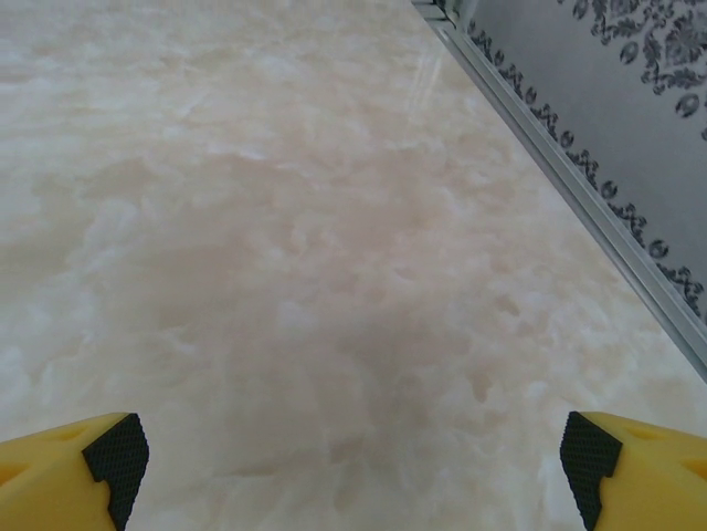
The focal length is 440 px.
(1) Point [329, 61] closer than point [64, 217]? Reply YES or NO.
Solution: NO.
(2) Point [206, 408] closer than point [253, 123]? Reply YES or NO.
Solution: YES.
(3) What's the distance to point [146, 180] from the camera position? (Unit: inches) Tell me briefly.
Solution: It's roughly 9.2 inches from the lens.
(4) What's the depth to point [478, 217]? (Unit: inches) Tell me briefly.
Solution: About 10.2 inches.
(5) distance camera point [30, 176]
(Unit: inches) Tell me briefly.
Solution: Depth: 8.8 inches.
